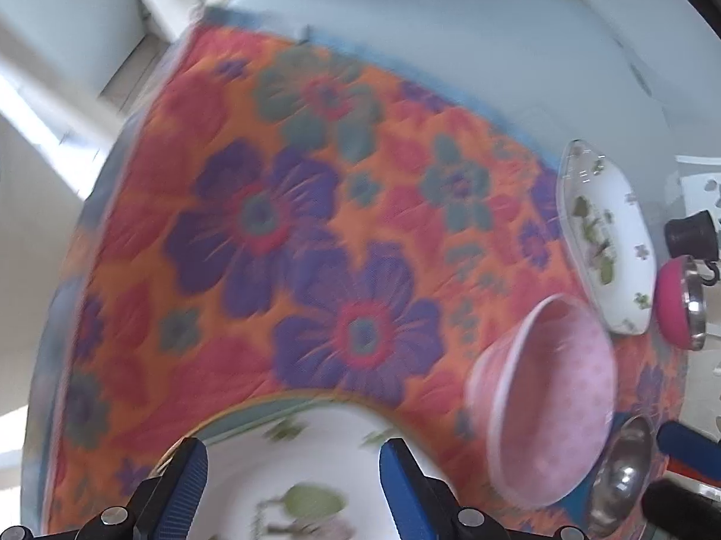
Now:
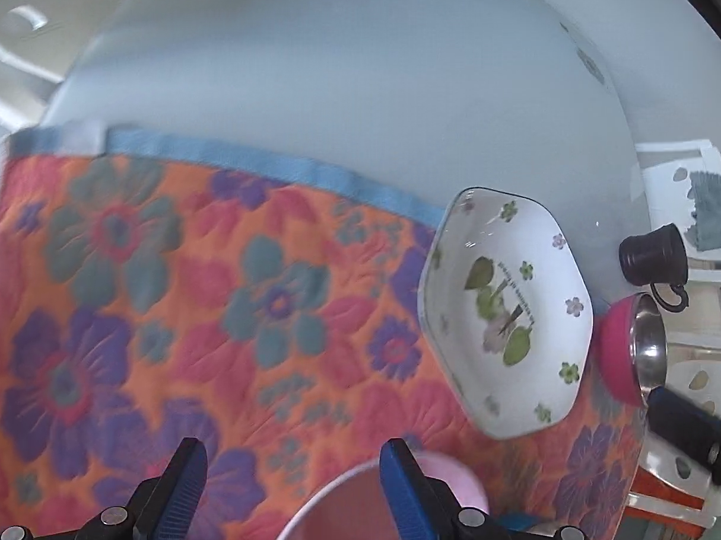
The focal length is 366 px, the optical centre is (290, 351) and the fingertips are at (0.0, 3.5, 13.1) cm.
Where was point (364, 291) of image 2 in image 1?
[513, 194]
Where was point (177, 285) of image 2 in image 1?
[383, 149]
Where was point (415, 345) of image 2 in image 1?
[545, 246]
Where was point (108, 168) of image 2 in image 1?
[311, 53]
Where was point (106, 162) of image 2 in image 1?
[307, 49]
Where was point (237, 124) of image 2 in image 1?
[411, 53]
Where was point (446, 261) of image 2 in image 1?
[566, 188]
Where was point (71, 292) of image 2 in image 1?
[281, 132]
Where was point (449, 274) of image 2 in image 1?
[566, 199]
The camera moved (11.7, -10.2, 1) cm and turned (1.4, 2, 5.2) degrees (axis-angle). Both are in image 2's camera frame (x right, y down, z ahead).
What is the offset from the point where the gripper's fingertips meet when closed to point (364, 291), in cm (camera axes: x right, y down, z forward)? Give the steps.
Same point in image 1: (513, 194)
Lens distortion: too large to triangulate
Depth ≈ 24.7 cm
Right of the camera ≈ 5.1 cm
Down from the camera ≈ -4.2 cm
From the fingertips = (right, down, depth) - fingertips = (5.1, -4.2, 24.7) - (0.0, 3.5, 13.1) = (5.1, -7.7, 11.6) cm
If I closed now, would that point be between the fingertips? no
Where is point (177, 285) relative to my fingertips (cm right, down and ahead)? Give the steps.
Same point in image 1: (383, 149)
Lens distortion: too large to triangulate
Depth ≈ 22.3 cm
Right of the camera ≈ -7.2 cm
Down from the camera ≈ -4.2 cm
From the fingertips = (right, down, depth) - fingertips = (-7.2, -4.2, 22.3) - (0.0, 3.5, 13.1) = (-7.2, -7.7, 9.2) cm
If I closed now, would that point be between the fingertips? no
